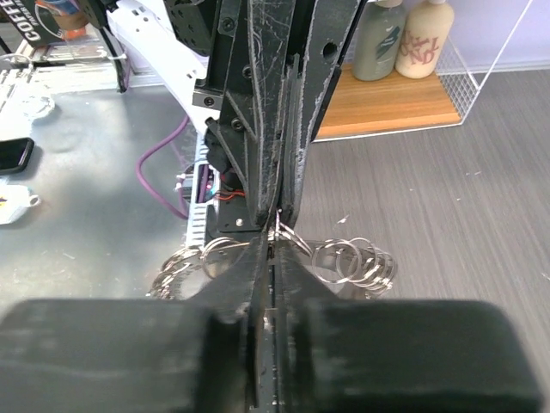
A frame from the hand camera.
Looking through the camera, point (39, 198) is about 55.8 cm away.
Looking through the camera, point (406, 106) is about 61.6 cm away.
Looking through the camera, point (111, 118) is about 65.2 cm away.
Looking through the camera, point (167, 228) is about 52.7 cm away.
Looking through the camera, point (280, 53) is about 14.6 cm away.
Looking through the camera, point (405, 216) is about 51.6 cm away.
